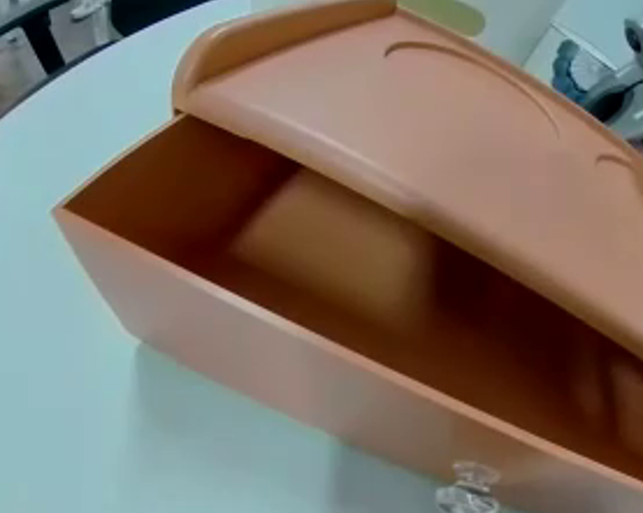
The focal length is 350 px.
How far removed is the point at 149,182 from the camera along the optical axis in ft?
0.451

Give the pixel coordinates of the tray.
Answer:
(367, 344)

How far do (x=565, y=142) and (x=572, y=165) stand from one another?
0.016 metres

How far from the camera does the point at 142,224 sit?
143 millimetres

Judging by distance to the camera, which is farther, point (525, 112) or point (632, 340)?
point (525, 112)

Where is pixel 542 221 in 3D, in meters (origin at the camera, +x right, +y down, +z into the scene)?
(0.065, -0.014, 0.096)

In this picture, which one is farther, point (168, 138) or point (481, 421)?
point (168, 138)

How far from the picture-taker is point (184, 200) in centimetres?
15.6

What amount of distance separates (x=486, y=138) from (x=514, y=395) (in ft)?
0.375

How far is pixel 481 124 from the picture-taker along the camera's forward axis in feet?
0.394

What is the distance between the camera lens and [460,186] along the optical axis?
9.7 centimetres

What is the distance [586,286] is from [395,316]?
0.088 m

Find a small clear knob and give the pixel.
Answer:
(472,493)

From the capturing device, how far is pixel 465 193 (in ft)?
0.314

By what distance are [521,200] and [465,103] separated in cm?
4.9

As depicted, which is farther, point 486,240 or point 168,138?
point 168,138

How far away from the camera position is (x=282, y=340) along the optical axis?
10.2cm

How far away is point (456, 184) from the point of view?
9.7cm

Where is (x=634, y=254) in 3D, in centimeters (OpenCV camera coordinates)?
(11.1, -0.9, 9.7)
